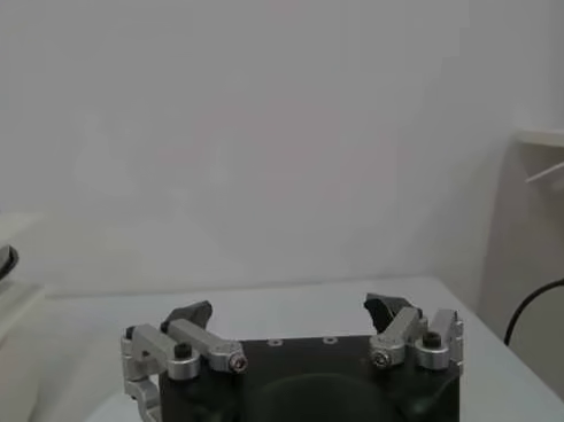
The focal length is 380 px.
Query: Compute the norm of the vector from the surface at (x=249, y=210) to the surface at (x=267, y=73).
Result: 8 in
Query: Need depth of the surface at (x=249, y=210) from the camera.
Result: 22 in
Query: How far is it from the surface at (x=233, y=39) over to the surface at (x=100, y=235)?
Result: 14 in
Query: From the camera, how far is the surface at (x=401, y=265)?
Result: 23 in
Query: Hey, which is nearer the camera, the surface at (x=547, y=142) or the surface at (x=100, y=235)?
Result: The surface at (x=547, y=142)
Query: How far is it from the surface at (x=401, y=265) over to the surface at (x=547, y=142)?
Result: 10 in
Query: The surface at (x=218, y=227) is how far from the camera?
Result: 23 in
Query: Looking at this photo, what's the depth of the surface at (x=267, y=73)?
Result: 20 in
